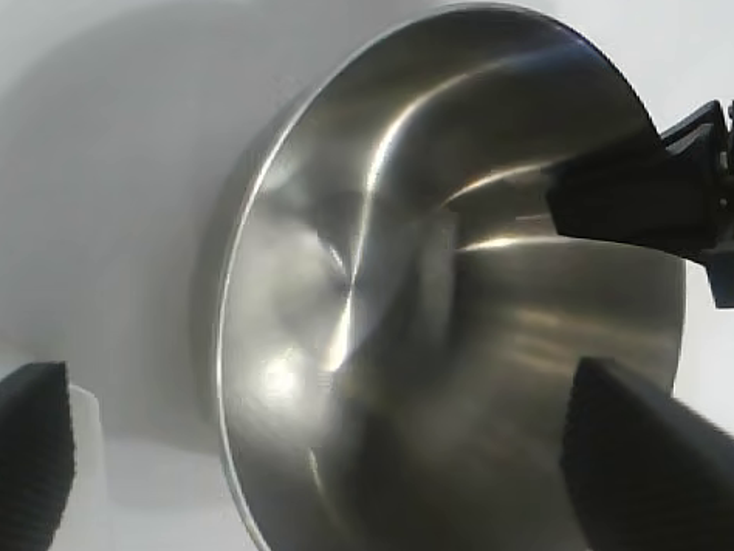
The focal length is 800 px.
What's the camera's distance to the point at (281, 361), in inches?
13.6 in.

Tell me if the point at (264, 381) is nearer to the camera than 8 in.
No.

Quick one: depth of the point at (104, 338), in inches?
12.0 in.

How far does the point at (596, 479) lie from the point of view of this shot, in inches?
4.6 in.

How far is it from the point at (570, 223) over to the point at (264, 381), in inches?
5.6 in.

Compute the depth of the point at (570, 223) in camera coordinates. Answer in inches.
13.2 in.

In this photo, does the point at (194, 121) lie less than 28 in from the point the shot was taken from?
Yes.

